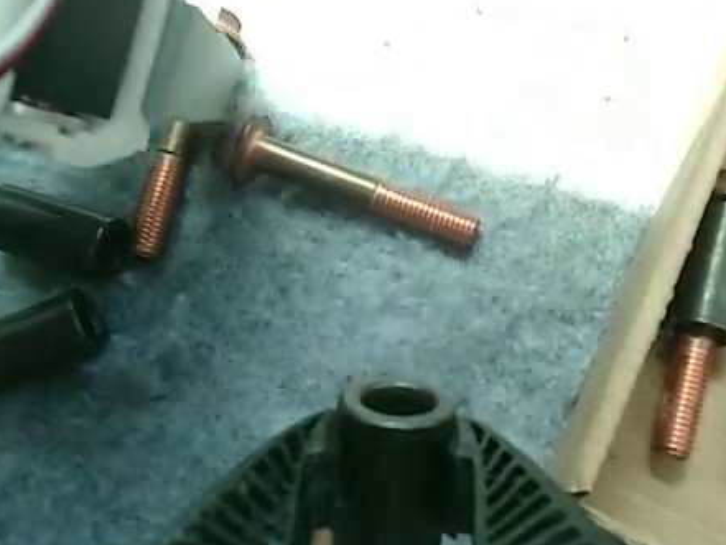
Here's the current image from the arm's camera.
### Looking at this photo, what's the depth of the spot at pixel x=316, y=516? (in cm) Round it.
11 centimeters

### Looking at this photo, what's the depth of the loose bolt at x=349, y=186? (in cm) Round it.
20 centimeters

### Looking at this photo, what's the depth of the spot at pixel x=84, y=427? (in cm) Round it.
20 centimeters

### Looking at this photo, what's the depth of the black sleeve at x=389, y=503? (in cm) Round it.
11 centimeters

